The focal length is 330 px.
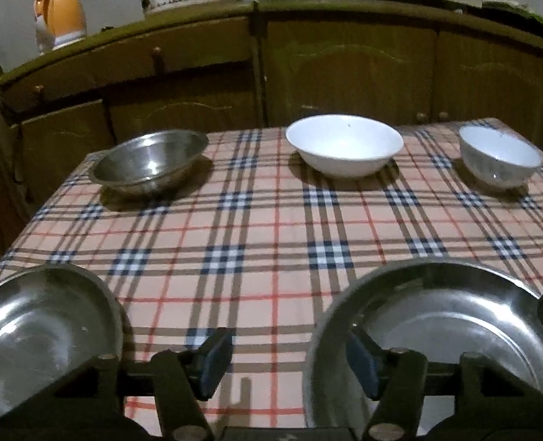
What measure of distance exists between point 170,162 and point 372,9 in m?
0.503

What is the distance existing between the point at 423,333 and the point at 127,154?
0.449 m

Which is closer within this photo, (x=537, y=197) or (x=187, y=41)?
(x=537, y=197)

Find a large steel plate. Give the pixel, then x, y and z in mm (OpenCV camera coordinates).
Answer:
(461, 324), at (150, 79, 224)

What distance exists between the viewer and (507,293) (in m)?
0.218

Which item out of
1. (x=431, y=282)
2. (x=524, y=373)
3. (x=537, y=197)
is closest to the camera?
(x=524, y=373)

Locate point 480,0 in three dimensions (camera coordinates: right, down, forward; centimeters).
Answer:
(48.8, -55.8, 56.1)

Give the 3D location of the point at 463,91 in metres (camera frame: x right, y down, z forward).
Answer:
(0.433, -0.312, 0.640)

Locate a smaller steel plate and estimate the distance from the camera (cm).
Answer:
(23,342), 23.3 cm

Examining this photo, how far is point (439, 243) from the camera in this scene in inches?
12.23

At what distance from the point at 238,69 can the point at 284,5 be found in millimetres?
174

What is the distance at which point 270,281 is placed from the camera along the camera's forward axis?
0.940 feet

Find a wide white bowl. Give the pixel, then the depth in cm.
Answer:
(345, 144), 46.7 cm

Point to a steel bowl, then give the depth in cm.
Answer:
(148,163), 46.8 cm

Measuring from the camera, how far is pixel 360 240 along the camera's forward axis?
0.322 metres

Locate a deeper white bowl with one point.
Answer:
(498, 154)

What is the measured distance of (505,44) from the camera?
21.79 inches

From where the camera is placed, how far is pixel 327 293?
0.270m

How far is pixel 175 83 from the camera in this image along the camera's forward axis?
2.283ft

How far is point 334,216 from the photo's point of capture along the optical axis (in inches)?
14.06

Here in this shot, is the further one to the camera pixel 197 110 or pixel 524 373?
pixel 197 110

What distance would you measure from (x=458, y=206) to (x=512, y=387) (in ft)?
1.153
